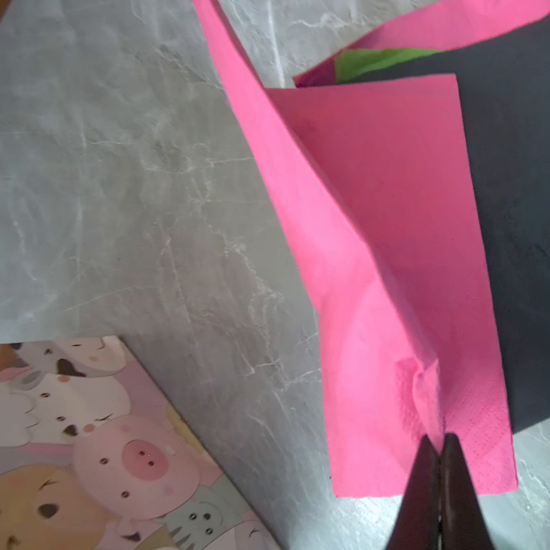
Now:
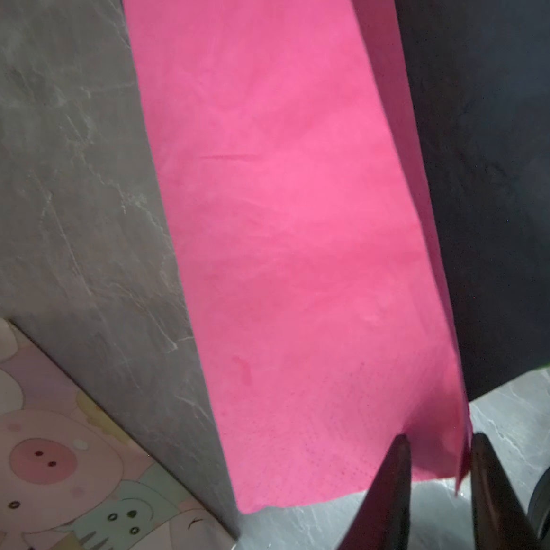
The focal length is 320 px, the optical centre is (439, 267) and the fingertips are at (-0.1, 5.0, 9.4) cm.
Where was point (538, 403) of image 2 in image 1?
out of view
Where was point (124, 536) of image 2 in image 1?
[201, 535]
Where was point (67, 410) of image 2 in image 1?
[160, 419]
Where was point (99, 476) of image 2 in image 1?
[183, 479]
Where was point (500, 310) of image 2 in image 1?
[539, 360]
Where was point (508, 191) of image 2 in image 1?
[546, 267]
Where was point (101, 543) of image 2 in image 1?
[185, 537]
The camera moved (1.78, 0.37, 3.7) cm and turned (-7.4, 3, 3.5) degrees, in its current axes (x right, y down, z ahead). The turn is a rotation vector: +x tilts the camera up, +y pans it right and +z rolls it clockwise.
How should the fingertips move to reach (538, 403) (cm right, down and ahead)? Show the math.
Match in image 1: out of view, so can't triangulate
Depth by eye: about 16.9 cm
Right of the camera: about 5.2 cm
Down from the camera: about 6.7 cm
From the fingertips = (right, down, depth) - fingertips = (5.2, 6.7, 16.9) - (-0.1, 5.0, 9.4) = (5.3, 1.7, 7.5) cm
Between the fingers? no
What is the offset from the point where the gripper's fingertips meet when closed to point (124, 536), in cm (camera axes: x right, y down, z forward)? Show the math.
Match in image 1: (201, 535)
Lens distortion: small
With the camera's turn undone = (201, 535) rotated by (7.4, -3, -3.5) degrees = (214, 493)
Shift in x = 214 - 124 = 90 px
Pixels from centre = 214 - 439 = -225 px
Depth = (focal length * move right - pixels from centre * move ahead) / shift = (320 * 1.78 - (-225) * 3.7) / 90 = (569.6 - (-832.5)) / 90 = 1402.1 / 90 = 15.6 cm
Right of the camera: about -15.4 cm
Down from the camera: about 12.4 cm
From the fingertips = (right, down, depth) - fingertips = (-15.4, 12.4, 15.6) - (-0.1, 5.0, 9.4) = (-15.3, 7.4, 6.2) cm
Between the fingers? no
